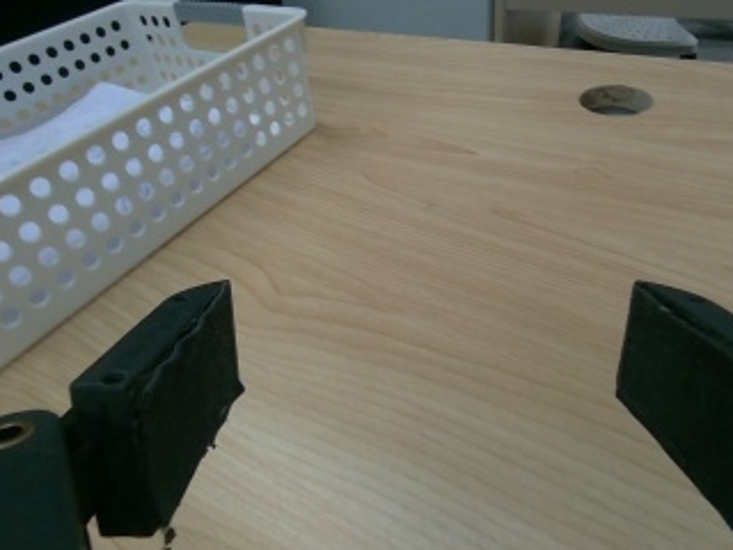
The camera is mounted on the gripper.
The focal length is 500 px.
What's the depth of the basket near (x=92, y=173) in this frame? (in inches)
Close to 9.8 inches.
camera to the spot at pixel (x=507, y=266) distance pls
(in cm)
It's about 24.6 centimeters away.
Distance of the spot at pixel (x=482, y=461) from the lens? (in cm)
It's 17.7 centimeters away.
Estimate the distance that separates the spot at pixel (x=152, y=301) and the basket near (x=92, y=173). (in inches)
approx 2.8 inches
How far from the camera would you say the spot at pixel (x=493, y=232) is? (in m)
Estimated at 0.266 meters.
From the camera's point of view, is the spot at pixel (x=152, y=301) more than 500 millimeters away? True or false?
false
